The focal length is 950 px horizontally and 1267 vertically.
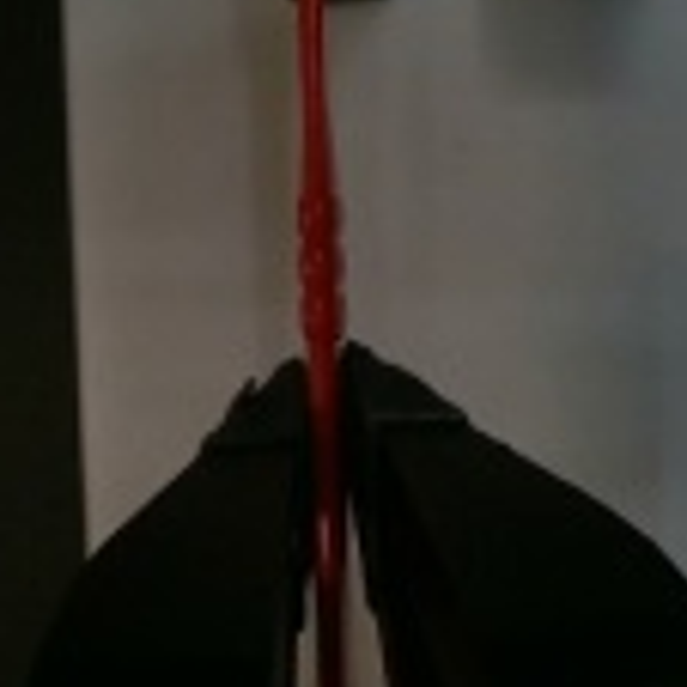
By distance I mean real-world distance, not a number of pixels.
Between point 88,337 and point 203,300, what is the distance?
1.26 inches

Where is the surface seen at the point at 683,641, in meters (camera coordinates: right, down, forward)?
(0.026, 0.017, 0.076)

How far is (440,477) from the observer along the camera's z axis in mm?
100

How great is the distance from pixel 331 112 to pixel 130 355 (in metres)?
0.066

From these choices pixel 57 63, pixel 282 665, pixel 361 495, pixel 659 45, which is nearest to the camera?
pixel 282 665

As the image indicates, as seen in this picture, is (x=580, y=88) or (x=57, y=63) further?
(x=57, y=63)

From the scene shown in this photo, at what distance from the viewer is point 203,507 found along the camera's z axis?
0.304 ft

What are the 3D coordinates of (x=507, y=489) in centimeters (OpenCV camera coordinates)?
(1.6, 1.1, 9.7)

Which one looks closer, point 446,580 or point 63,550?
point 446,580

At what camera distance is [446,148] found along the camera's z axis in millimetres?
203

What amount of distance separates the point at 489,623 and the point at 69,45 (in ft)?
0.604

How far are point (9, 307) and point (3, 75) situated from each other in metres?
0.044

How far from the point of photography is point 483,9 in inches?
7.83

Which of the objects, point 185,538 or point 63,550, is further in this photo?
point 63,550

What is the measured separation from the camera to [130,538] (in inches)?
3.41

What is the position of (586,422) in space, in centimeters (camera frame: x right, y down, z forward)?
(4.9, 1.2, 19.7)

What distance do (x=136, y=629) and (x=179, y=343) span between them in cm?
15.1

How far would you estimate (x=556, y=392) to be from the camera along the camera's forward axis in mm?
199

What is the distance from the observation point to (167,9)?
0.720 feet

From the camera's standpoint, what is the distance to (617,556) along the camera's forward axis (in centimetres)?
8.6

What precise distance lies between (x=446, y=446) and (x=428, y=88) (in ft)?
0.357

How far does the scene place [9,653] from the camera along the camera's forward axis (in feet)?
0.795

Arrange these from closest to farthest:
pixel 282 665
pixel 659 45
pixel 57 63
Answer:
pixel 282 665, pixel 659 45, pixel 57 63
